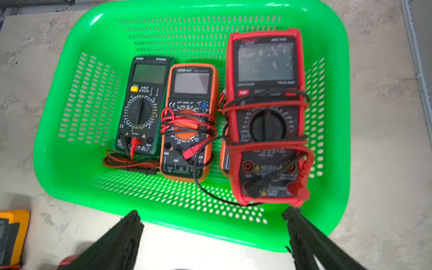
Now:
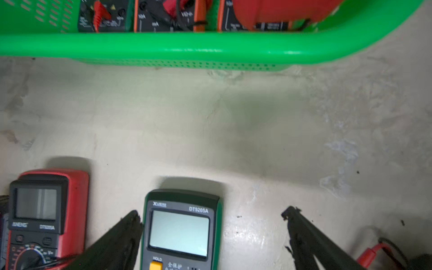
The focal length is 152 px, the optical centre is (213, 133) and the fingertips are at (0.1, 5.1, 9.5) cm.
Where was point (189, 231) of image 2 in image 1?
out of view
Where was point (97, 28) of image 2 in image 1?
[132, 156]
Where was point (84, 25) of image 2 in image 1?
[120, 146]
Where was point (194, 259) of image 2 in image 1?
out of view
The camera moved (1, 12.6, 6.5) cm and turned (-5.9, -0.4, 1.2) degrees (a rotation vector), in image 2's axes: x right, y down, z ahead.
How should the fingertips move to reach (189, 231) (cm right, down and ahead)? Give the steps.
Same point in image 1: out of view, so can't triangulate
Estimated depth ≈ 15.5 cm
Right of the camera ≈ -2.4 cm
Down from the camera ≈ 9.3 cm
Offset = (right, down, depth) − fingertips = (-2.4, 9.3, 15.5) − (0.1, 5.1, 9.5) = (-2.5, 4.2, 6.0) cm
Would closing now pinch that exact spot? no
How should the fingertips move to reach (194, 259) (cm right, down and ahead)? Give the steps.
Same point in image 1: out of view, so can't triangulate
Estimated depth ≈ 15.0 cm
Right of the camera ≈ -1.9 cm
Down from the camera ≈ 11.6 cm
Offset = (right, down, depth) − fingertips = (-1.9, 11.6, 15.0) − (0.1, 5.1, 9.5) = (-2.0, 6.5, 5.5) cm
Would closing now pinch that exact spot? no
